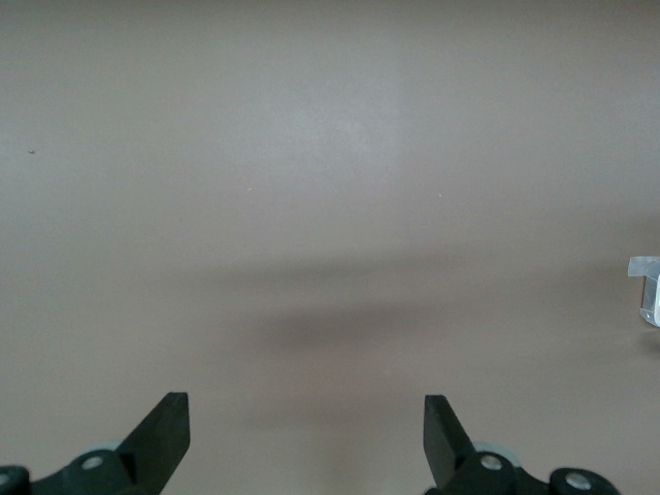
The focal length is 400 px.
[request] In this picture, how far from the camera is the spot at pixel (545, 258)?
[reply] 592 millimetres, roughly.
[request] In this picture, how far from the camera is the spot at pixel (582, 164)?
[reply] 571 millimetres, roughly.
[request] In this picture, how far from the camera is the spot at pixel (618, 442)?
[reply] 641 millimetres, roughly.
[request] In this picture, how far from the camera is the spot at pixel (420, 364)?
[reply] 617 millimetres, roughly.
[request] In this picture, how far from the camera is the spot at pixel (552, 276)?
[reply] 597 millimetres, roughly.
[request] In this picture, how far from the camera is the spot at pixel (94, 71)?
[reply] 546 millimetres, roughly.
